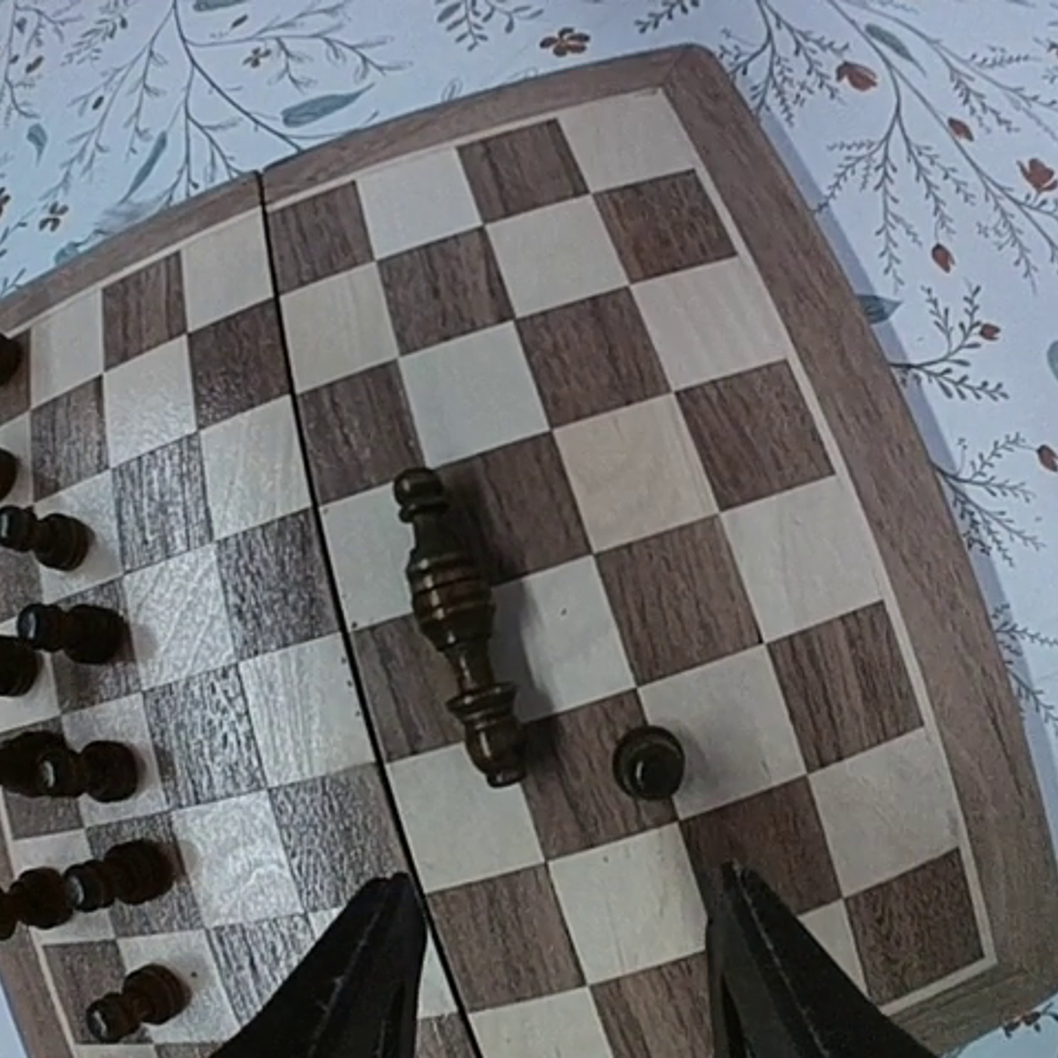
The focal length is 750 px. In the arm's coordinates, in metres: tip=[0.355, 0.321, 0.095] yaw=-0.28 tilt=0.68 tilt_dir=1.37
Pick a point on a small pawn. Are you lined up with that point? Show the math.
Small pawn: pixel (58, 541)
Where the gripper would land, going straight down: (577, 835)
Gap right in the picture ~ -0.133 m
Gap up in the picture ~ 0.067 m
Picture right, in the arm's axes = (cos(yaw), sin(yaw)) = (cos(-0.28), sin(-0.28)) = (0.961, -0.276)
Picture up, in the arm's axes = (-sin(yaw), cos(yaw)) = (0.276, 0.961)
Move = gap right * picture right + gap up * picture up = -0.133 * (0.961, -0.276) + 0.067 * (0.276, 0.961) = (-0.109, 0.101) m
Goal = tip + move = (0.355, 0.321) + (-0.109, 0.101) = (0.246, 0.422) m
Length of the move = sqrt((-0.109)**2 + 0.101**2) = 0.149 m
Lined up (within 0.02 m)? 0.149 >= 0.02, so no
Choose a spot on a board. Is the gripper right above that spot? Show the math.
Board: pixel (558, 292)
Where the gripper would land, going straight down: (577, 835)
Gap right in the picture ~ -0.001 m
Gap up in the picture ~ 0.128 m
Picture right, in the arm's axes = (cos(yaw), sin(yaw)) = (cos(-0.28), sin(-0.28)) = (0.961, -0.276)
Picture up, in the arm's axes = (-sin(yaw), cos(yaw)) = (0.276, 0.961)
Move = gap right * picture right + gap up * picture up = -0.001 * (0.961, -0.276) + 0.128 * (0.276, 0.961) = (0.034, 0.123) m
Goal = tip + move = (0.355, 0.321) + (0.034, 0.123) = (0.389, 0.444) m
Length of the move = sqrt(0.034**2 + 0.123**2) = 0.128 m
Lined up (within 0.02 m)? 0.128 >= 0.02, so no
